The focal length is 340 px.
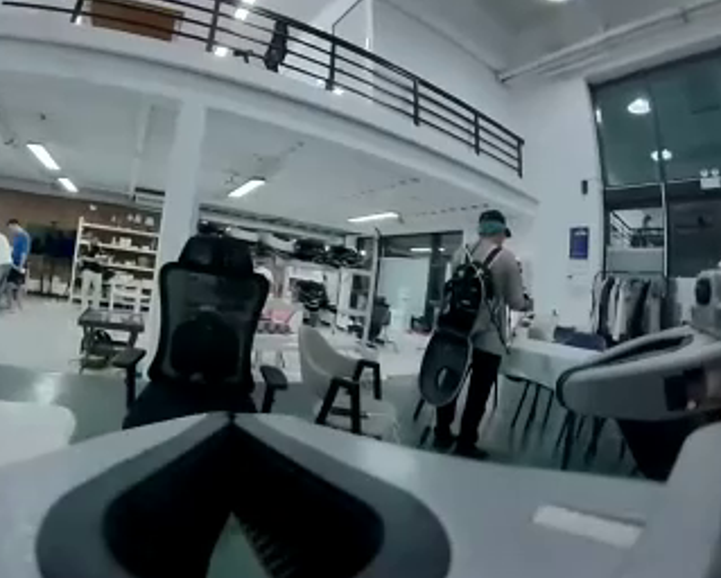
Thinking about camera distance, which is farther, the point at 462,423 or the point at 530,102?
the point at 530,102

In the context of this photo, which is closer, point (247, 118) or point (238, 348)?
point (238, 348)

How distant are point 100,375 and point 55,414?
2527mm

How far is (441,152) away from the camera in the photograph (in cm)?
425.6

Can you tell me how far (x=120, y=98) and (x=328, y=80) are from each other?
216.1 cm

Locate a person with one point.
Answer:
(482, 321)

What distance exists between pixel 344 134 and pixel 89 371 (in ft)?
11.231

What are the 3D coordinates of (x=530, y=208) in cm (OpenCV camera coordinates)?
(284.6, -123.4, 571.3)

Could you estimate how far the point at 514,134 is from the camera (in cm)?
546.2

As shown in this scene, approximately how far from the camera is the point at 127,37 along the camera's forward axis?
1857 mm

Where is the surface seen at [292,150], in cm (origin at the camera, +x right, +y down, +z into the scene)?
(-67.5, -152.4, 350.6)

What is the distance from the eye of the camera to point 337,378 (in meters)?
1.424

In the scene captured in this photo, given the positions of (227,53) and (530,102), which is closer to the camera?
(227,53)

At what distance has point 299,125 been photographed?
3.022 metres

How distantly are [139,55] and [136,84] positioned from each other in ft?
0.843

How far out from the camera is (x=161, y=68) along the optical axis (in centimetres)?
212.9

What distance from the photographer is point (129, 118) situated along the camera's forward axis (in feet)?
8.510

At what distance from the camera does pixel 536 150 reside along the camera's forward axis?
216.96 inches
